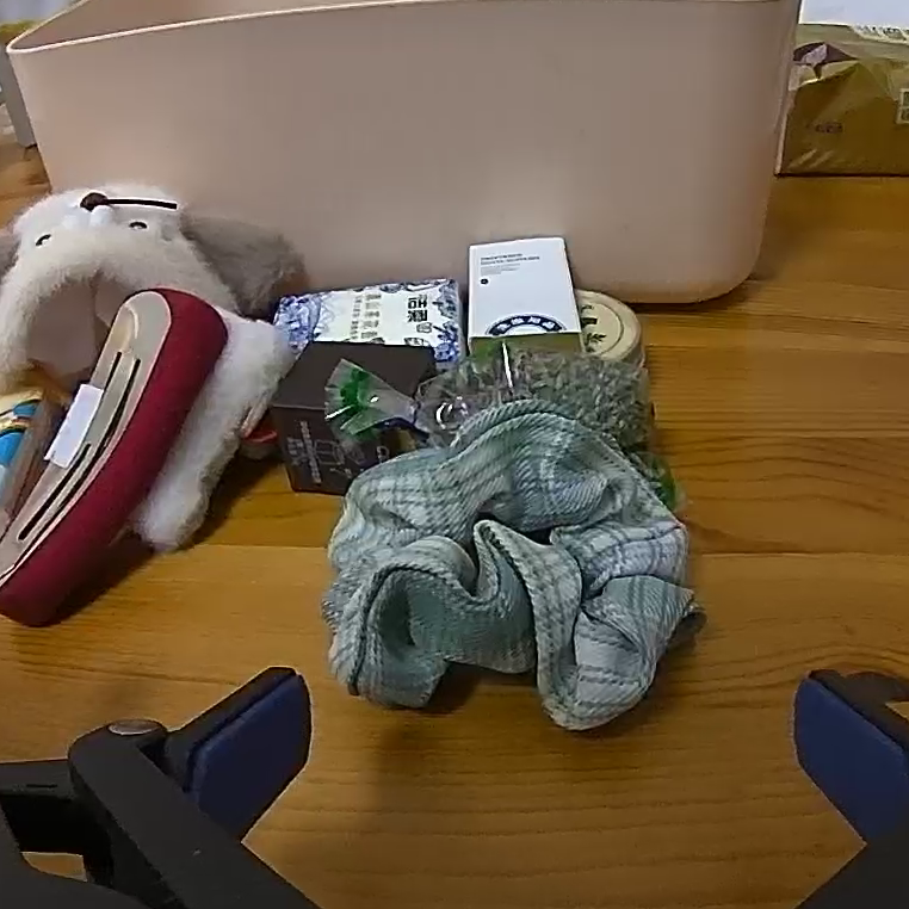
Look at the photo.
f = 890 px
(1) The green plaid cloth near (443,572) is the destination. Which way should the dark box near (304,458) be pushed: left or right?
(A) left
(B) right
Solution: B
(2) If the blue-and-white patterned box near (383,313) marks the destination, how far should the green plaid cloth near (443,572) travel left/right, up/down and forward/back as the camera sees it?
(A) 3.5 cm right, 7.1 cm down and 10.8 cm forward
(B) 3.5 cm right, 7.1 cm up and 10.8 cm forward
(C) 3.5 cm left, 7.1 cm down and 10.8 cm forward
(D) 3.5 cm left, 7.1 cm up and 10.8 cm forward
Solution: D
(3) Is the green plaid cloth near (443,572) skinnier than 18 cm?
(A) Yes
(B) No
Solution: A
(4) Picture-wise, does getting the blue-and-white patterned box near (383,313) to the dark box near (304,458) require moving it down or up?
(A) up
(B) down
Solution: B
